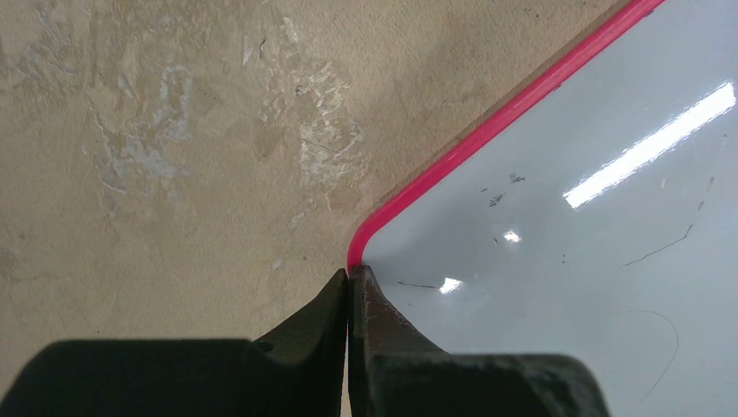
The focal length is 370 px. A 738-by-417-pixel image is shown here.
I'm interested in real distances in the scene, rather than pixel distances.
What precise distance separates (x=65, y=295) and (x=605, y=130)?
0.252m

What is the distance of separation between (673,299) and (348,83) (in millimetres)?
143

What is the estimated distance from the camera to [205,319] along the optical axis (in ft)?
0.587

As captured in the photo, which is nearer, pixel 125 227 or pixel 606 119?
pixel 606 119

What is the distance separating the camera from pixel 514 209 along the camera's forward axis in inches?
5.34

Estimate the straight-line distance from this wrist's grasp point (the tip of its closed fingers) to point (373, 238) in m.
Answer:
0.016

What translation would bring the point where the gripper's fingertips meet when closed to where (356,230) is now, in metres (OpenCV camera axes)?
(0.001, -0.017, 0.002)

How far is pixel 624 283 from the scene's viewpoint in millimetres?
138

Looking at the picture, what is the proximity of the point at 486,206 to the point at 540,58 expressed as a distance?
0.052m

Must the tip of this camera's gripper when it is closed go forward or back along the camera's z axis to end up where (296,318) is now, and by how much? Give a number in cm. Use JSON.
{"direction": "back", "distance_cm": 5.5}

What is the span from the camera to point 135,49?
5.49 inches

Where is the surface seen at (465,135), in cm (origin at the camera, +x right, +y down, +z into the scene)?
(3.2, -2.7, 13.1)

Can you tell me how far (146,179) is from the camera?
0.158m

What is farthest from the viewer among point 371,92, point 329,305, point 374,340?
point 371,92

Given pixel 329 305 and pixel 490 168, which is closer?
pixel 329 305

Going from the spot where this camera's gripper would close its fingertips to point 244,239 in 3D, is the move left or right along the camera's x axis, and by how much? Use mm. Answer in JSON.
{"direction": "left", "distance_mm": 48}

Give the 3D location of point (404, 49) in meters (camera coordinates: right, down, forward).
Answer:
(0.010, -0.054, 0.125)

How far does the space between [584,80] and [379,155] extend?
2.82 inches

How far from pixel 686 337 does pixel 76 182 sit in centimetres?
26.0

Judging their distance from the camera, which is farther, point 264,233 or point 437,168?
point 264,233

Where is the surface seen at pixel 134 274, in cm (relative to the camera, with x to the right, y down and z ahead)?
(-11.5, 3.0, 17.7)

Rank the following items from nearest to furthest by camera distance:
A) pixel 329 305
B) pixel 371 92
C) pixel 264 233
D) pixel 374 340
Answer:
pixel 374 340 → pixel 329 305 → pixel 371 92 → pixel 264 233

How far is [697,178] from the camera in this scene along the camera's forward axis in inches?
4.80

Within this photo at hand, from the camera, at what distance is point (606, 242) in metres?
0.134

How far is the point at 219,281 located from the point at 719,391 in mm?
212

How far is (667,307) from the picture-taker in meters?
0.139

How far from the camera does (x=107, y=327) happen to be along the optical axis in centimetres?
19.1
